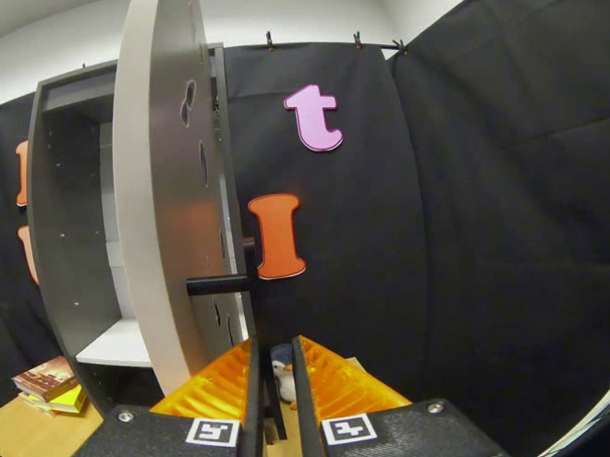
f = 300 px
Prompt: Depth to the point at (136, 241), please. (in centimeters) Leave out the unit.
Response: 10.3

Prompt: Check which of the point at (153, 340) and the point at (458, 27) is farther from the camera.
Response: point at (458, 27)

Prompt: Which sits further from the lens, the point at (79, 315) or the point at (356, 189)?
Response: point at (356, 189)

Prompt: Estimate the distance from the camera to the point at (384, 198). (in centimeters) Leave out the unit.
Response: 106.3

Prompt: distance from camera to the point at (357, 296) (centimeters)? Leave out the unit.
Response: 106.4

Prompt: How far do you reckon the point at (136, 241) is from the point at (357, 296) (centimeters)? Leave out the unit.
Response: 103.2

